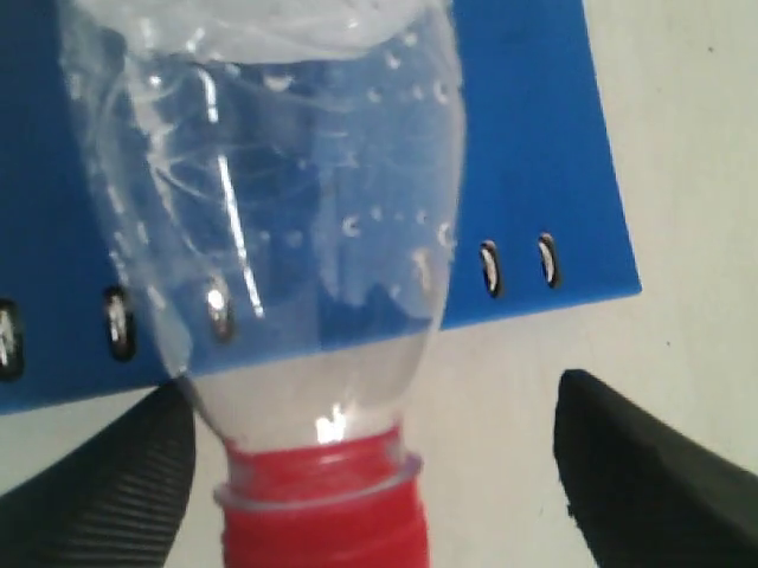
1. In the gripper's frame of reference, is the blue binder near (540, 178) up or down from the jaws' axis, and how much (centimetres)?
up: 3.6 cm
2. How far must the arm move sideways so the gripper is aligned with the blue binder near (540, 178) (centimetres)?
right: 4.7 cm
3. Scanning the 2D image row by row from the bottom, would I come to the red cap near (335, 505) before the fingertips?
yes
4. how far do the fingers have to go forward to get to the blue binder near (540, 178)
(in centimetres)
5.9 cm
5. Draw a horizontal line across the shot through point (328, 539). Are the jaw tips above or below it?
above
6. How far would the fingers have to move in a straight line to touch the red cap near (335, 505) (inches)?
1.2 in
